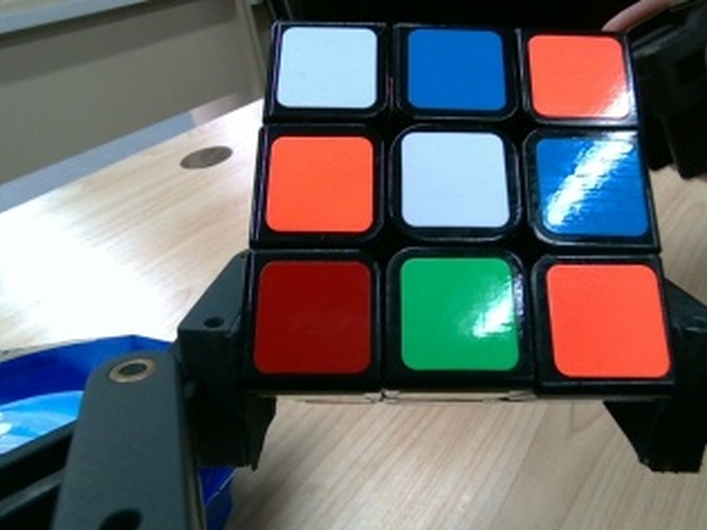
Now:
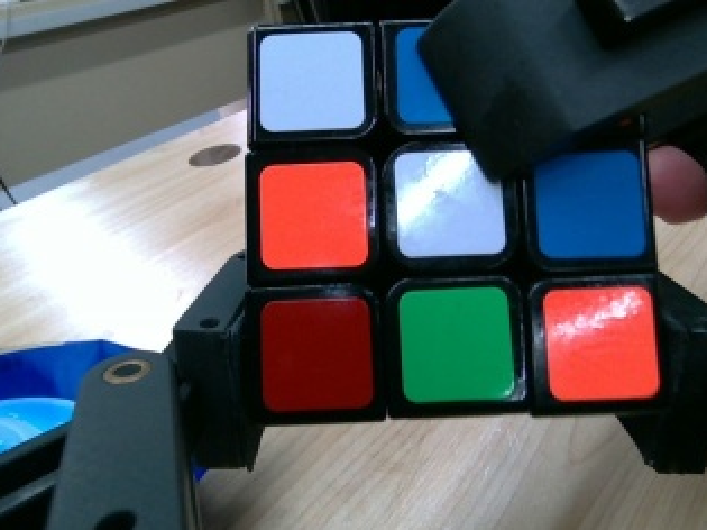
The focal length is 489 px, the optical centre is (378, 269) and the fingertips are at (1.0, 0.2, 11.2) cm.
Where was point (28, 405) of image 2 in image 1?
[67, 399]
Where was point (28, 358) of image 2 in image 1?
[62, 354]
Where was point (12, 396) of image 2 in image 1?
[49, 391]
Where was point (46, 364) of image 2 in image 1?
[81, 360]
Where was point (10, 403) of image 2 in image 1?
[48, 397]
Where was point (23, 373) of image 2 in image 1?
[58, 369]
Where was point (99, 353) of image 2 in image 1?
[133, 347]
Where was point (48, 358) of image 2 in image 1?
[82, 353]
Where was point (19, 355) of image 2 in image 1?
[52, 353]
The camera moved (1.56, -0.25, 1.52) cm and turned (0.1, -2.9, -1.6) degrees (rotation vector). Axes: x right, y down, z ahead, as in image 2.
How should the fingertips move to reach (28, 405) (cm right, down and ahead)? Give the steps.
Same point in image 1: (67, 399)
Lens distortion: small
With the camera's turn undone = (67, 399) rotated by (-0.1, 2.9, 1.6) degrees = (97, 388)
Parallax in x = 97 - 28 = 69 px
Pixels from centre = 97 - 378 = -281 px
Depth = (focal length · move right - pixels from centre · move ahead) / parallax = (489 · 1.56 - (-281) · 1.52) / 69 = (762.84 - (-427.12)) / 69 = 1189.96 / 69 = 17.2 cm
Right of the camera ≈ -12.5 cm
Down from the camera ≈ 4.8 cm
Offset = (right, down, depth) - fingertips = (-12.5, 4.8, 17.2) - (1.0, 0.2, 11.2) = (-13.5, 4.6, 6.0) cm
Is that point where the fingertips would close? no
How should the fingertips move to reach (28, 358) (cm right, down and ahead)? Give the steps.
Same point in image 1: (62, 354)
Lens distortion: small
With the camera's turn undone = (62, 354) rotated by (-0.1, 2.9, 1.6) degrees = (94, 344)
Parallax in x = 94 - 28 = 66 px
Pixels from centre = 94 - 378 = -284 px
Depth = (focal length · move right - pixels from centre · move ahead) / parallax = (489 · 1.56 - (-284) · 1.52) / 66 = (762.84 - (-431.68)) / 66 = 1194.52 / 66 = 18.1 cm
Right of the camera ≈ -13.1 cm
Down from the camera ≈ 3.3 cm
Offset = (right, down, depth) - fingertips = (-13.1, 3.3, 18.1) - (1.0, 0.2, 11.2) = (-14.1, 3.1, 6.9) cm
Is that point where the fingertips would close? no
